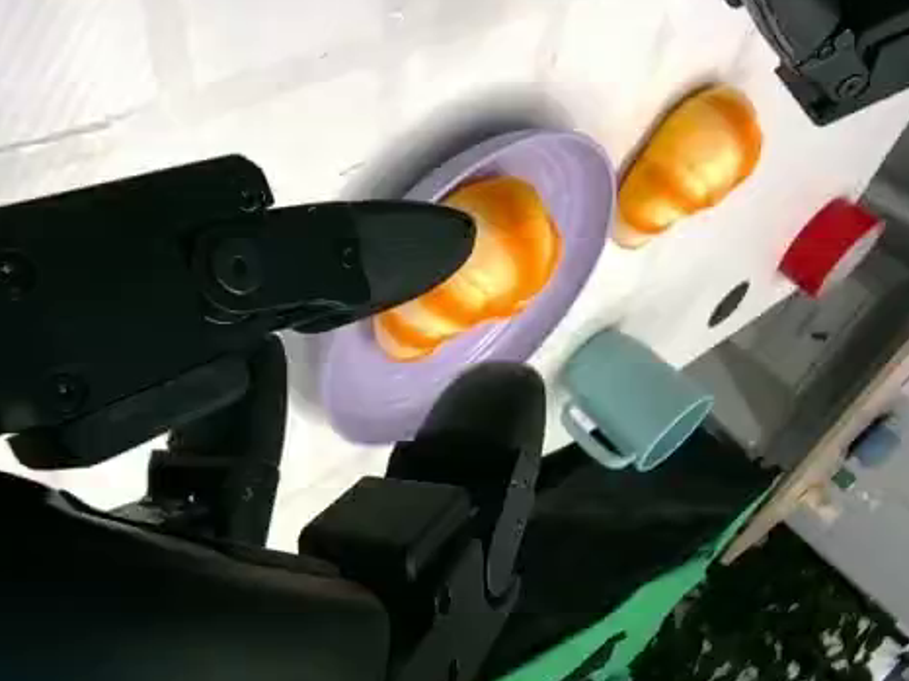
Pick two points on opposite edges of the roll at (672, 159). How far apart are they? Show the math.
Physical size: about 6.1 cm
Endpoints: (646, 133), (717, 204)
Apparent size = sqrt((717 - 646)^2 + (204 - 133)^2) = 100 px
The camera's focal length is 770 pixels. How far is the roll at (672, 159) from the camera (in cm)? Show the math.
Distance from the camera = focal length * physical size / apparent size = 770 * 6.1 / 100 = 47.0 cm
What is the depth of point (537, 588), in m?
1.027
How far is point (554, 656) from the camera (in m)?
1.000
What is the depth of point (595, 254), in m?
0.438
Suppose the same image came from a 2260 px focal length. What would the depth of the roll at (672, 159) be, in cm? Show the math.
Distance from the camera = focal length * physical size / apparent size = 2260 * 6.1 / 100 = 137.9 cm
